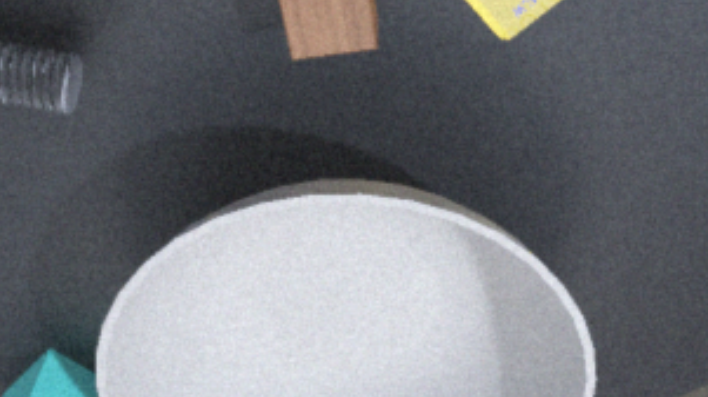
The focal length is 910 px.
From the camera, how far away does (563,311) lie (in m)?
0.30

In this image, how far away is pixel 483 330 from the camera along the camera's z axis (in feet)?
1.15

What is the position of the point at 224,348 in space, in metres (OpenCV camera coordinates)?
(-0.051, 0.059, 0.357)

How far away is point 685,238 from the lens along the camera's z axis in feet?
1.10

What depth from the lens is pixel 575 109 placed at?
307mm

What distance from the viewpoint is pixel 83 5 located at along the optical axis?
0.951ft

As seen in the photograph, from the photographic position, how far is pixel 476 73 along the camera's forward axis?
30.0cm

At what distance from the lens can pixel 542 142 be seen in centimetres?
31.4

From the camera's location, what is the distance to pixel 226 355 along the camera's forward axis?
1.177 ft
